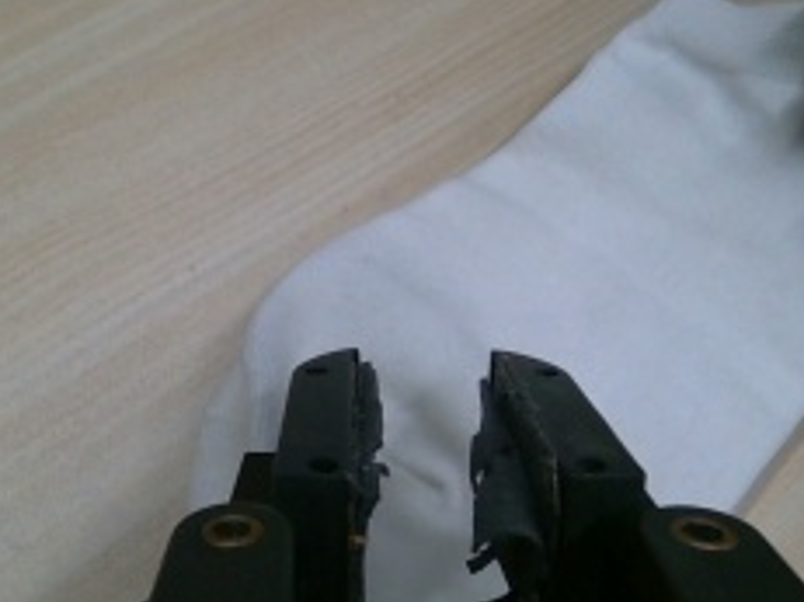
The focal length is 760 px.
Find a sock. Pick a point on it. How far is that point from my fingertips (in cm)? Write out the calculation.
Where the fingertips would meet: at (426, 429), depth ≈ 11.4 cm
Sock: at (676, 248), depth ≈ 16.2 cm
Forward = object depth - fingertip depth = 16.2 - 11.4 = 4.8 cm
Right of the fingertips ≈ 5.8 cm
Down from the fingertips ≈ -3.6 cm
Straight-line distance = sqrt(forward^2 + right^2 + down^2) = sqrt(4.8^2 + 5.8^2 + (-3.6)^2) = 8.3 cm
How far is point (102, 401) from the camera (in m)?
0.13
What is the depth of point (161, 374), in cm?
13.4
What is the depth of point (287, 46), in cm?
17.3
